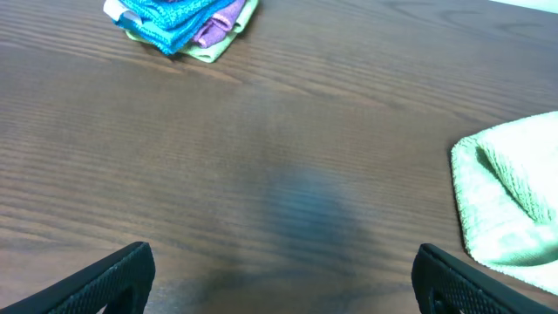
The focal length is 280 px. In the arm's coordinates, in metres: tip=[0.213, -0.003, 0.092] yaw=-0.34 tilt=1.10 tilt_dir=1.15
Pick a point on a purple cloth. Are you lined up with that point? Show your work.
Purple cloth: at (212, 33)
Going straight down, the gripper lands at: (253, 307)
Offset right in the image ≈ -0.061 m
Offset up in the image ≈ 0.249 m
Image right, in the arm's axes = (cos(yaw), sin(yaw)) = (cos(-0.34), sin(-0.34)) = (0.943, -0.333)
Image up, in the arm's axes = (-sin(yaw), cos(yaw)) = (0.333, 0.943)
Move = offset right × image right + offset up × image up = -0.061 × (0.943, -0.333) + 0.249 × (0.333, 0.943) = (0.025, 0.255) m
Target = tip + move = (0.213, -0.003) + (0.025, 0.255) = (0.238, 0.252) m
Length of the move = √(0.025² + 0.255²) = 0.256 m
Lined up (within 0.02 m)? 0.256 ≥ 0.02, so no
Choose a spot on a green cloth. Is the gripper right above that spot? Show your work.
Green cloth: at (504, 158)
Going straight down, the gripper lands at: (253, 307)
Offset right in the image ≈ 0.220 m
Offset up in the image ≈ 0.124 m
Image right, in the arm's axes = (cos(yaw), sin(yaw)) = (cos(-0.34), sin(-0.34)) = (0.943, -0.333)
Image up, in the arm's axes = (-sin(yaw), cos(yaw)) = (0.333, 0.943)
Move = offset right × image right + offset up × image up = 0.220 × (0.943, -0.333) + 0.124 × (0.333, 0.943) = (0.249, 0.044) m
Target = tip + move = (0.213, -0.003) + (0.249, 0.044) = (0.462, 0.041) m
Length of the move = √(0.249² + 0.044²) = 0.253 m
Lined up (within 0.02 m)? 0.253 ≥ 0.02, so no
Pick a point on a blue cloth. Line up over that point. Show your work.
Blue cloth: at (169, 38)
Going straight down, the gripper lands at: (253, 307)
Offset right in the image ≈ -0.094 m
Offset up in the image ≈ 0.213 m
Image right, in the arm's axes = (cos(yaw), sin(yaw)) = (cos(-0.34), sin(-0.34)) = (0.943, -0.333)
Image up, in the arm's axes = (-sin(yaw), cos(yaw)) = (0.333, 0.943)
Move = offset right × image right + offset up × image up = -0.094 × (0.943, -0.333) + 0.213 × (0.333, 0.943) = (-0.018, 0.232) m
Target = tip + move = (0.213, -0.003) + (-0.018, 0.232) = (0.195, 0.229) m
Length of the move = √((-0.018)² + 0.232²) = 0.233 m
Lined up to begin with (within 0.02 m)? 0.233 ≥ 0.02, so no
